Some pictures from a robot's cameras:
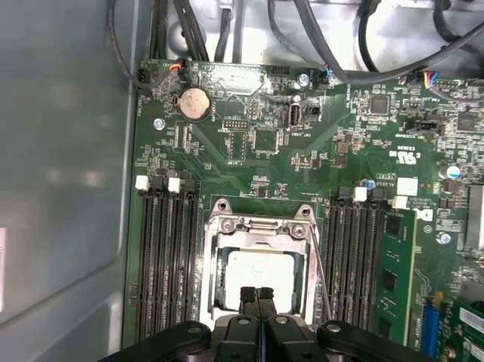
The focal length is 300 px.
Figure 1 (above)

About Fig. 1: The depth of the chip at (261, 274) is 19 centimetres.
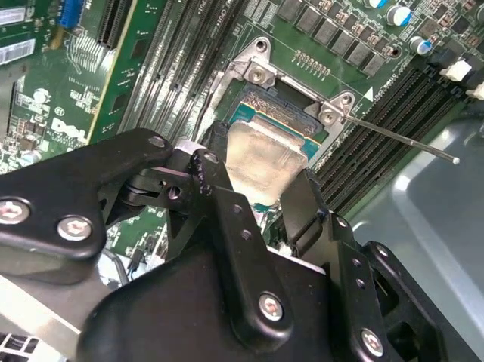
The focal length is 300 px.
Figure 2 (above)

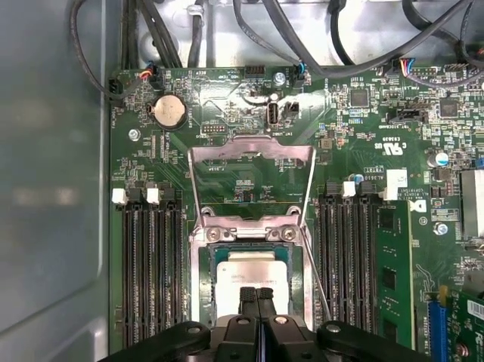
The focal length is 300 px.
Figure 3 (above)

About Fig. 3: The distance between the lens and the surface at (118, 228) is 19 centimetres.
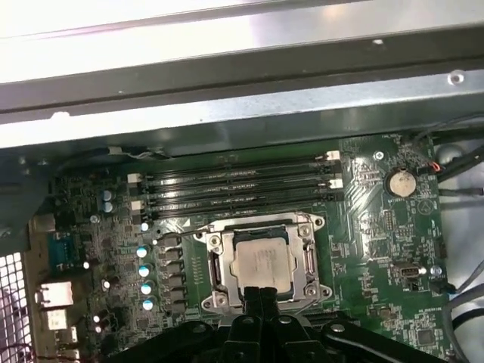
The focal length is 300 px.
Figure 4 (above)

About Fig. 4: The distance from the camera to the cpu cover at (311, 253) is 23 centimetres.
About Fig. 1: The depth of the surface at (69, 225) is 14 centimetres.
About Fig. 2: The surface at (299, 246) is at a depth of 12 centimetres.
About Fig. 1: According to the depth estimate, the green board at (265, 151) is 20 centimetres from the camera.
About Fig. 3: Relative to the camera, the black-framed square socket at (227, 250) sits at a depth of 18 centimetres.
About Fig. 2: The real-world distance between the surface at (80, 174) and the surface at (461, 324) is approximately 16 centimetres.
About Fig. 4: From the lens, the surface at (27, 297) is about 20 centimetres away.
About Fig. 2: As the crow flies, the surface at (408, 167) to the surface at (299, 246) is 11 centimetres.
